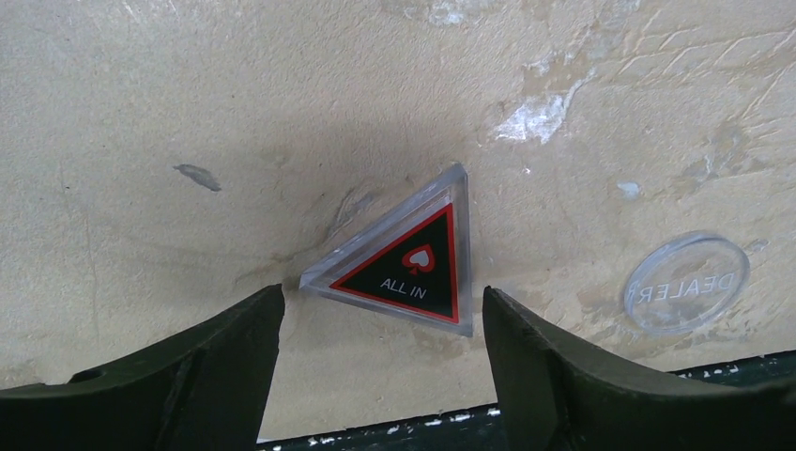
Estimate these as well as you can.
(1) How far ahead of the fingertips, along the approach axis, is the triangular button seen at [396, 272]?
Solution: Around 0.8 cm.
